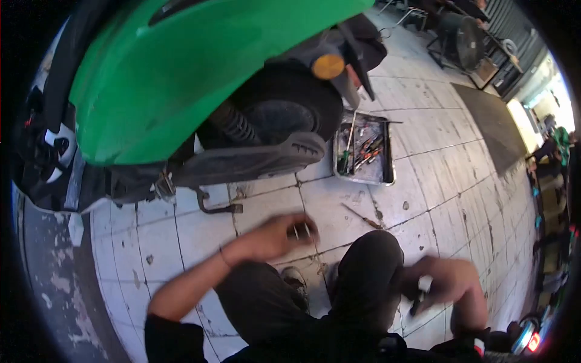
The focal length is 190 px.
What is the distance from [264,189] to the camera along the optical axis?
0.769 m

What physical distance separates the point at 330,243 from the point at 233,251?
543 mm

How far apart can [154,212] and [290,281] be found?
728 millimetres

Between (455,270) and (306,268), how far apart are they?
60.1cm

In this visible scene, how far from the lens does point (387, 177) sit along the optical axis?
763 mm

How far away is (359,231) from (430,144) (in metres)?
0.689

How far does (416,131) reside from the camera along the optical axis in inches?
34.61

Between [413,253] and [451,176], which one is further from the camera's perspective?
[451,176]

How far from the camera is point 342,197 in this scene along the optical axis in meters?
0.769

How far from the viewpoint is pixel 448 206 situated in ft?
2.517

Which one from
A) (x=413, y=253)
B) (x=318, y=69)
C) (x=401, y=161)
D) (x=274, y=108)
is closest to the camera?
(x=318, y=69)

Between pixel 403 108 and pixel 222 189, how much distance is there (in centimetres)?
110.6

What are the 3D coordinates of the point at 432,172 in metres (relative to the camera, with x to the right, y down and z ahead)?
(0.735, -0.091, 0.818)

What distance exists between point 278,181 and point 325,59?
1.885 feet

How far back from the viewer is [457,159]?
858mm

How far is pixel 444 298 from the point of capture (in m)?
0.145

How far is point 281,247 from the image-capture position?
0.866ft

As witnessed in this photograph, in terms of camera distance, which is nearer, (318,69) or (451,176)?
(318,69)

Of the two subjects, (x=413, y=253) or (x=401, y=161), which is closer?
(x=413, y=253)

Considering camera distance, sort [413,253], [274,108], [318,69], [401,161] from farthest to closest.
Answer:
[401,161]
[413,253]
[274,108]
[318,69]

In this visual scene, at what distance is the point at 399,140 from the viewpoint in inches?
33.28

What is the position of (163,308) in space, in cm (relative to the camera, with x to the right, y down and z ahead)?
(-26.8, 23.8, 23.5)

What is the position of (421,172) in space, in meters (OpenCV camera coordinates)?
(0.641, -0.086, 0.811)
